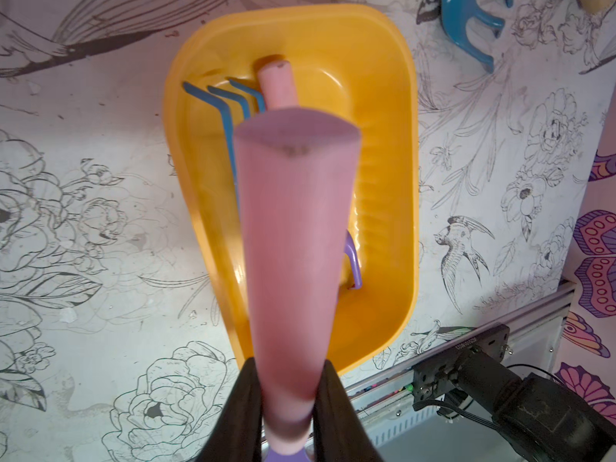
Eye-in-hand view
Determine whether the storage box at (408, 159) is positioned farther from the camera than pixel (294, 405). Yep
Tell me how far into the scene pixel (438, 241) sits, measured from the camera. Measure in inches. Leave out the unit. 13.2
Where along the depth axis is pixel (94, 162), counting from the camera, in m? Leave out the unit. 0.163
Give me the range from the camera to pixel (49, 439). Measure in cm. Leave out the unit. 19.6
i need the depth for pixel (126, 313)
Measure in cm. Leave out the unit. 19.7
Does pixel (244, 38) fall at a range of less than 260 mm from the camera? Yep
